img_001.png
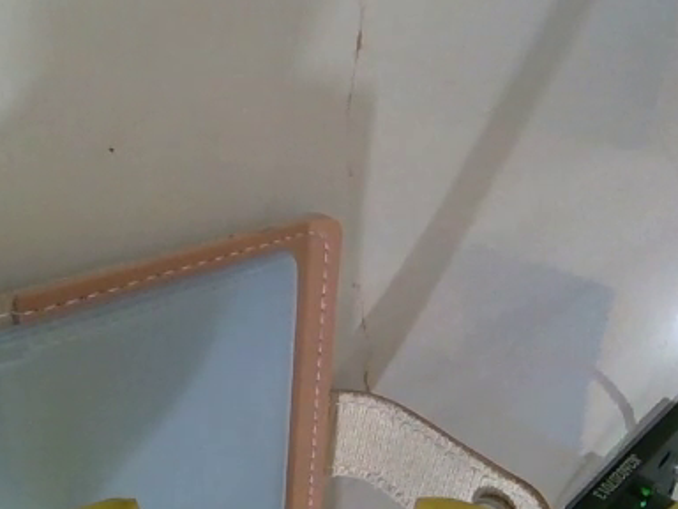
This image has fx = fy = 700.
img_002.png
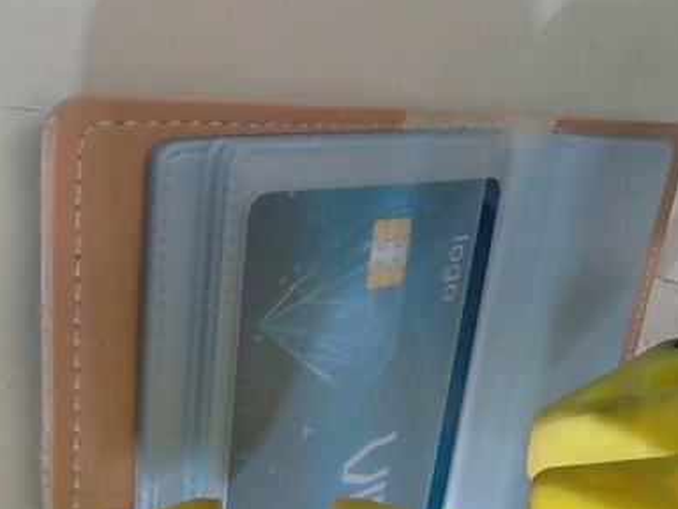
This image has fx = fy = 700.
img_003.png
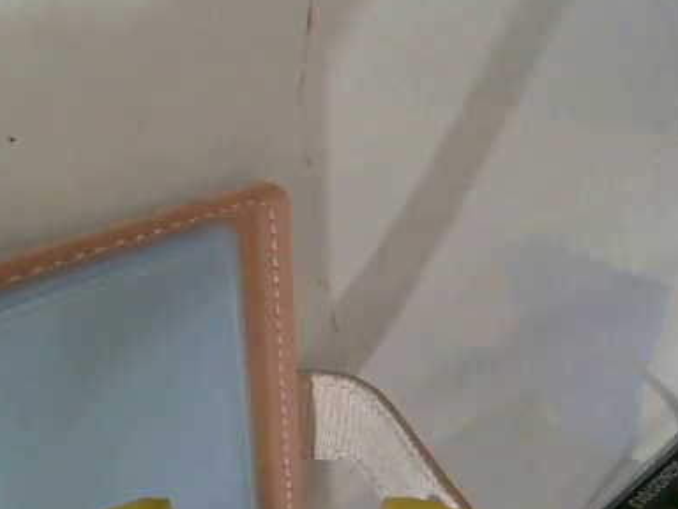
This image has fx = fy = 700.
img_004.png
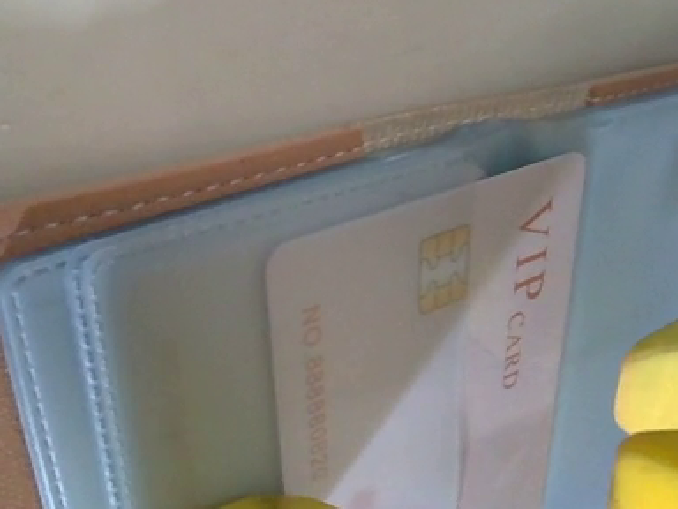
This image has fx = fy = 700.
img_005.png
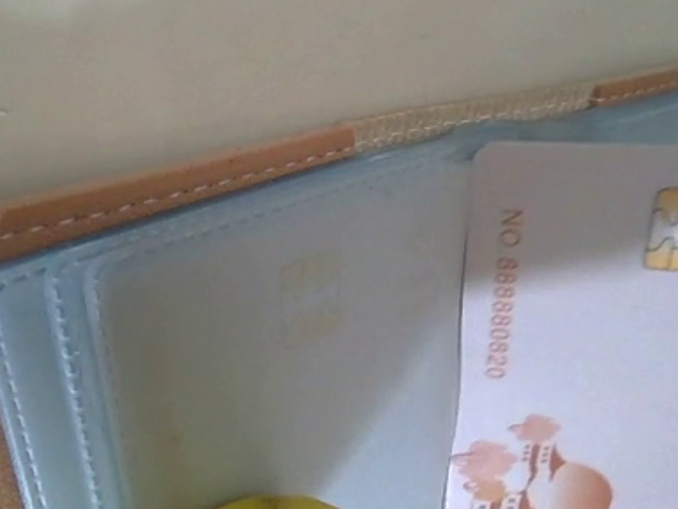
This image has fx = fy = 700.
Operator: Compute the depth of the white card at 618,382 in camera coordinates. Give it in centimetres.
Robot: 9.9 centimeters
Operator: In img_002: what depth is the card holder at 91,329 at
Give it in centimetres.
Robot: 8.1 centimeters
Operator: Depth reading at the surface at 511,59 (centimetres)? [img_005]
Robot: 10.0 centimeters
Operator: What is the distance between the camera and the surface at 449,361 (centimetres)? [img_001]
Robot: 17.9 centimeters
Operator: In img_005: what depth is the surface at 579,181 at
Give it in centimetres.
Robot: 9.0 centimeters
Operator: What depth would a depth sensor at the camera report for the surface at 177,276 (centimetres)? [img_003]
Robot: 9.6 centimeters
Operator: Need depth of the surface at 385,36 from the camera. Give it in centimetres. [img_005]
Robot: 8.5 centimeters
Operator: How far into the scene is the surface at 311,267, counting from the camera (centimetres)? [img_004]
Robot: 8.2 centimeters
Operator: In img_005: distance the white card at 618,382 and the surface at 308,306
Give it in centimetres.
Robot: 4.6 centimeters
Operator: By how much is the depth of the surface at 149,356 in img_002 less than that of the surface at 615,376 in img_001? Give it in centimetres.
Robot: 20.8 centimeters
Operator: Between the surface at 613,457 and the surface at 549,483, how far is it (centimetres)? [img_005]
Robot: 1.0 centimeters
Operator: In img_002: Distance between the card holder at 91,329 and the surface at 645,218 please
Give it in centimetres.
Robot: 13.3 centimeters
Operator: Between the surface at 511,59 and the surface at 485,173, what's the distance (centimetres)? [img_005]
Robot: 1.9 centimeters
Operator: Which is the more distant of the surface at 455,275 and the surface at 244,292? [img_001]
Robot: the surface at 455,275
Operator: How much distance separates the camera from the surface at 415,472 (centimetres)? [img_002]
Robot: 12.9 centimeters
